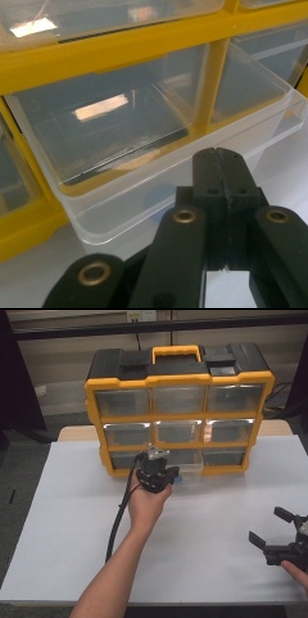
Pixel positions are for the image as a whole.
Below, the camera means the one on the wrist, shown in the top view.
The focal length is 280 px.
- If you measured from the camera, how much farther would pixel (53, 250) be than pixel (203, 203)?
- 10.5 cm
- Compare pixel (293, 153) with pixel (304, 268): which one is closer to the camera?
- pixel (304, 268)
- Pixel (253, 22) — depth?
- 15.3 cm
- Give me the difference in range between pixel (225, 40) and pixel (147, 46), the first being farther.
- 2.2 cm
